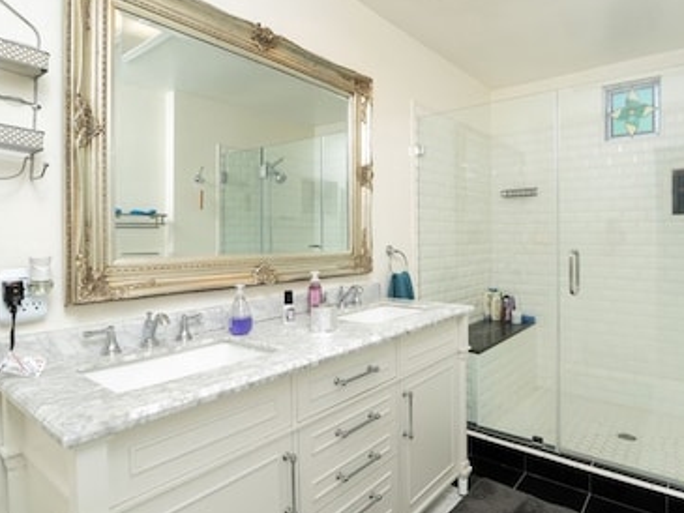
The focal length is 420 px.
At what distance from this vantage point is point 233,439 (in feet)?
3.69

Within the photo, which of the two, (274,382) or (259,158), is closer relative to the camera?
(274,382)

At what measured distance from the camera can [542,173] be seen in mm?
2649

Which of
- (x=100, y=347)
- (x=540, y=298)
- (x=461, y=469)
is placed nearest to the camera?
(x=100, y=347)

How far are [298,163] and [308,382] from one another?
1.05 metres

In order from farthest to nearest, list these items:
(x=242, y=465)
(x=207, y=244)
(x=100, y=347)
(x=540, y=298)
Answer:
(x=540, y=298) > (x=207, y=244) > (x=100, y=347) > (x=242, y=465)

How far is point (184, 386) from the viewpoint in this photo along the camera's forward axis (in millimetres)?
1074

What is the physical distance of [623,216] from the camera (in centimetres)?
244

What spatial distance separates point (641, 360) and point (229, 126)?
2679 millimetres

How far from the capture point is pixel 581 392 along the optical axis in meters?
2.52

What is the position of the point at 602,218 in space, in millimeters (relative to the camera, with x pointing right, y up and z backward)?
(1719, 255, -2488)

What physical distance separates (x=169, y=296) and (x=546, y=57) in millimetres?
2696

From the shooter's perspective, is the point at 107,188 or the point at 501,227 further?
the point at 501,227

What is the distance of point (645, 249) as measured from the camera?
2392 millimetres

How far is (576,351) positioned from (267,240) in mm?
2100

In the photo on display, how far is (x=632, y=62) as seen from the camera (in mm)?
2557

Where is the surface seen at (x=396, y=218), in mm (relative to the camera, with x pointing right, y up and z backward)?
(339, 230, -2394)

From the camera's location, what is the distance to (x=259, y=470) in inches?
46.7

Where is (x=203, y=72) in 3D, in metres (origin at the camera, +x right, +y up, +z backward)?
(-0.49, 0.69, -1.61)

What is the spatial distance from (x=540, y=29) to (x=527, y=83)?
0.93 metres

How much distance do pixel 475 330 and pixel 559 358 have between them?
0.57 meters

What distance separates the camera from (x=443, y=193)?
2.70 meters

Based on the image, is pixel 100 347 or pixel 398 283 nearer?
pixel 100 347
